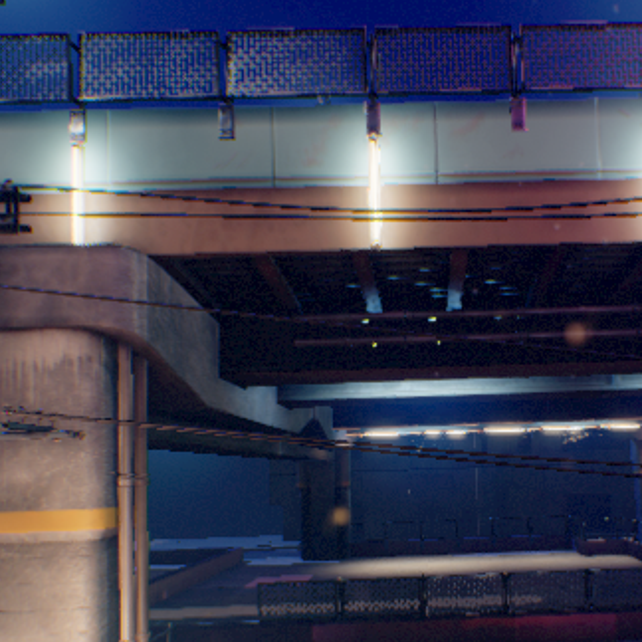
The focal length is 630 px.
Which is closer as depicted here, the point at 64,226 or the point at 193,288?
the point at 64,226

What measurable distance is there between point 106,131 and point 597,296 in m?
10.1

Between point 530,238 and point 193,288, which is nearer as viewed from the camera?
point 530,238

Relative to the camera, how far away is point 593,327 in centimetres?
1368

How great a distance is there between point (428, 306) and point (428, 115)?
424 centimetres

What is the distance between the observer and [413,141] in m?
11.6

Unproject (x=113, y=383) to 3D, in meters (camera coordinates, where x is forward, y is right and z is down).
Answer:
(11.17, -3.28, 1.11)

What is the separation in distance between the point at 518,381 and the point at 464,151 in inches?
376

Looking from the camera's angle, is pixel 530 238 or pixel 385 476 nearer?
pixel 530 238

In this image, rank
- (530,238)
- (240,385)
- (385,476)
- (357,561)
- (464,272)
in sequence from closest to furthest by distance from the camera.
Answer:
(530,238) < (464,272) < (240,385) < (357,561) < (385,476)

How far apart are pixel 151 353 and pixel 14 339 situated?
1.95 meters

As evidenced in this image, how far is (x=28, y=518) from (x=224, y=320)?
609 cm

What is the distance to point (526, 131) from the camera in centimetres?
1128

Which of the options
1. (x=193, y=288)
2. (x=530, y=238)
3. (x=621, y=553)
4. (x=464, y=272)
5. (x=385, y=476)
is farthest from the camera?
(x=385, y=476)

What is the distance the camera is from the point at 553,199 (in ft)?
36.1

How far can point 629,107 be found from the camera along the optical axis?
11113mm

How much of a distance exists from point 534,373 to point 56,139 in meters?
10.7

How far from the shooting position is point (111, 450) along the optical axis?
35.5ft

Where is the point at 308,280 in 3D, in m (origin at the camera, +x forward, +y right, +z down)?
(13.49, -0.17, -0.74)

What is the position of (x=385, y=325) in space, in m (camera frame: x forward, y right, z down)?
(14.48, 1.50, 0.16)

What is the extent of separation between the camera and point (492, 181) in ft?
36.8

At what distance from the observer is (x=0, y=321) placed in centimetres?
1111

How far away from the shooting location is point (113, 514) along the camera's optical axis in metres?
10.6
